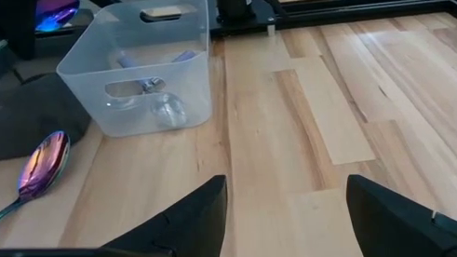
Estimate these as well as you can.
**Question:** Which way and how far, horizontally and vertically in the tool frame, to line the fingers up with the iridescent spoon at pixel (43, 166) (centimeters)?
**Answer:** left: 21.3 / down: 6.9

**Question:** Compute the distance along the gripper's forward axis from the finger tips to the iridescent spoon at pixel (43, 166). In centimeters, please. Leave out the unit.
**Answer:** 15.0

